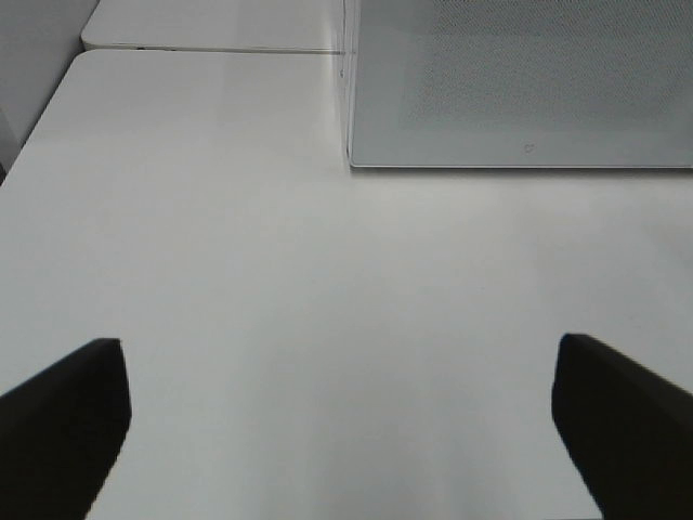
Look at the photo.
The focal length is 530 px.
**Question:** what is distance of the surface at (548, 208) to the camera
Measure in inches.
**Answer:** Around 19.7 inches.

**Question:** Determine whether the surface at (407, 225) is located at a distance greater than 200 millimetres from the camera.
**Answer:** yes

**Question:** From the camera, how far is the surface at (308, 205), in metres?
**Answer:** The depth is 0.502 metres.

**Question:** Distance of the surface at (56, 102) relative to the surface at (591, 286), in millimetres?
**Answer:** Straight line: 580 millimetres.

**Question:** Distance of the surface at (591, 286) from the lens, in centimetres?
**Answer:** It's about 44.1 centimetres away.

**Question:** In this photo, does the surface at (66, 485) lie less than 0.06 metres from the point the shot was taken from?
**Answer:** no

